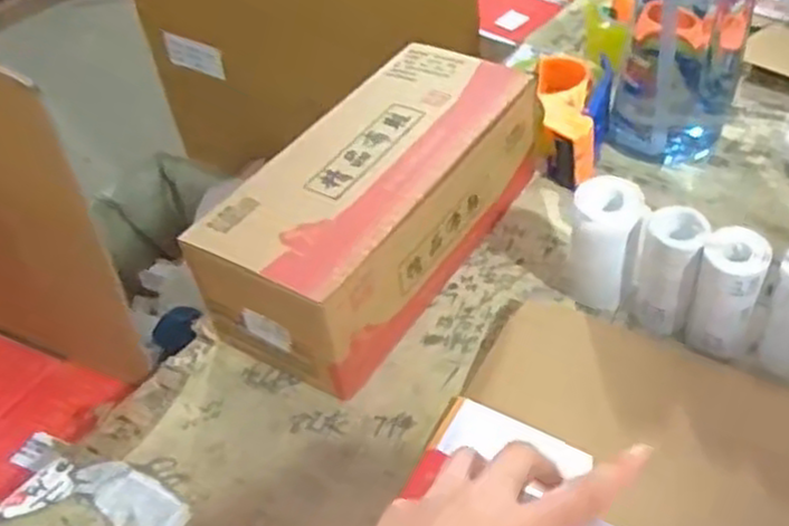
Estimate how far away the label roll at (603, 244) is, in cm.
61.2
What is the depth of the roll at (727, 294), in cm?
56.9
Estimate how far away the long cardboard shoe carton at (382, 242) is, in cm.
63.8
